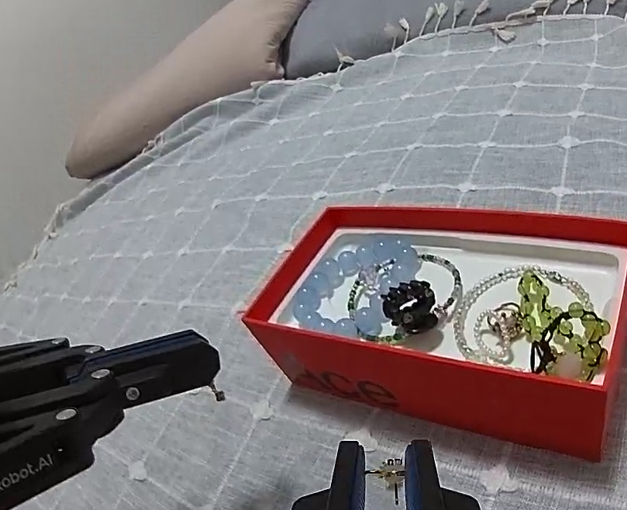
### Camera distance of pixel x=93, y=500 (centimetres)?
27.3 cm

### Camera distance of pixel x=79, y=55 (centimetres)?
153.1 cm

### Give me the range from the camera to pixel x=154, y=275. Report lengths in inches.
18.9 in

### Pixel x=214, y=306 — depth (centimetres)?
37.6 cm

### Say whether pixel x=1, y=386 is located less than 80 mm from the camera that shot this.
No

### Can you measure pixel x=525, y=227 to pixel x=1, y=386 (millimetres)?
248 mm

